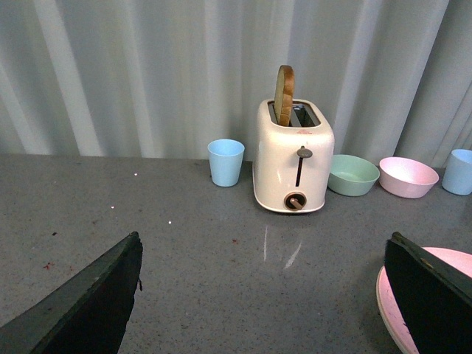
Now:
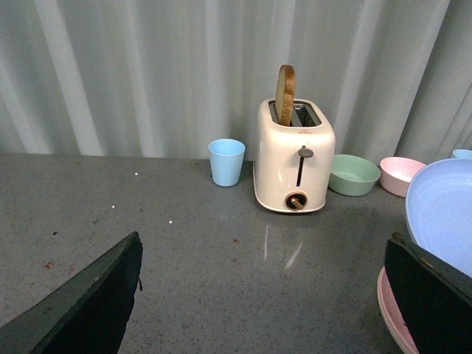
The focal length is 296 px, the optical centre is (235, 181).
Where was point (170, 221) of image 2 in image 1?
[170, 222]
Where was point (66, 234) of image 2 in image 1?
[66, 234]
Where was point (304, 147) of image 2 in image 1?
[303, 147]
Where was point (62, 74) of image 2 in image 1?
[61, 75]
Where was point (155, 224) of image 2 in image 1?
[154, 225]
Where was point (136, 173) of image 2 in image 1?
[135, 174]
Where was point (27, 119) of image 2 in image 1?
[27, 119]
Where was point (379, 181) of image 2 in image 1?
[378, 181]
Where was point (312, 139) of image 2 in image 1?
[311, 139]
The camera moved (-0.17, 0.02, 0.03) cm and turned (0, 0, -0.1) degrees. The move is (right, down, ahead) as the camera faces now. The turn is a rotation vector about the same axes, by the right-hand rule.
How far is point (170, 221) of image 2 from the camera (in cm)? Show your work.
Match in image 1: (170, 222)
Lens distortion: small
Without the rotation = (170, 222) rotated by (0, 0, 0.1) degrees = (170, 222)
Disparity in y = 222 - 221 = 1 px, too small to triangulate
Estimated depth ≈ 53.6 cm
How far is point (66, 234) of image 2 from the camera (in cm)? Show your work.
Match in image 1: (66, 234)
Lens distortion: small
Without the rotation = (66, 234) rotated by (0, 0, 0.1) degrees = (66, 234)
Disparity in x = 66 - 66 = 0 px, too small to triangulate
Estimated depth ≈ 50.0 cm
